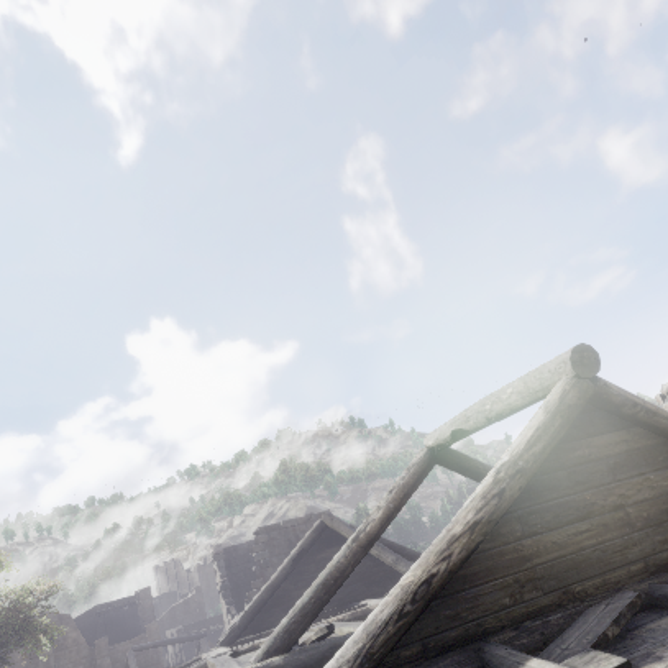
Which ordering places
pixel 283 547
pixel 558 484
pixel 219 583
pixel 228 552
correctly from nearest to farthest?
pixel 558 484
pixel 283 547
pixel 219 583
pixel 228 552

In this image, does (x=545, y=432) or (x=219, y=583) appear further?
(x=219, y=583)

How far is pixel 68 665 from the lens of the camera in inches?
2024

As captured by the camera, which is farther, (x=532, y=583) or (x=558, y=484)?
(x=558, y=484)

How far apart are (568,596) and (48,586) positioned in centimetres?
2083

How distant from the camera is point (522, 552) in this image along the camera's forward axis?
5.42 meters

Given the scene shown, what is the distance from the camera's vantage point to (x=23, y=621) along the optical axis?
16614 millimetres

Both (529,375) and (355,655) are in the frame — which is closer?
(355,655)

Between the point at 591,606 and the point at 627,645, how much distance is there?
0.76m

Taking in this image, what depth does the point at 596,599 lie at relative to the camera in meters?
5.35

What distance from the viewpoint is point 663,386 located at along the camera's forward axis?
472 inches

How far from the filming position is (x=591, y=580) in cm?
551

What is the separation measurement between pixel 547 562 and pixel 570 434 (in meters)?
1.59

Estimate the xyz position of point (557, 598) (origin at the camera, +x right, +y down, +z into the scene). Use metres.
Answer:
(2.42, 2.89, 5.31)

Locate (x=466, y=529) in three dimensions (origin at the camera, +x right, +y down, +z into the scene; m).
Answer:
(1.40, 2.07, 5.23)

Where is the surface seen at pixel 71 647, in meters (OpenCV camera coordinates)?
(-26.94, 32.69, 52.27)

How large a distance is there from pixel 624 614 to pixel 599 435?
7.24 ft

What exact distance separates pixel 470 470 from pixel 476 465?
18cm

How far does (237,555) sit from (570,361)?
28.9 metres

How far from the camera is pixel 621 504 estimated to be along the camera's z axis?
601 cm

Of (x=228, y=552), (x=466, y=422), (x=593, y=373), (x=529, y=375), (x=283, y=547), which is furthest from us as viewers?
(x=228, y=552)

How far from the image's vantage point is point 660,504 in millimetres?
6168

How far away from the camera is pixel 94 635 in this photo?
6084cm
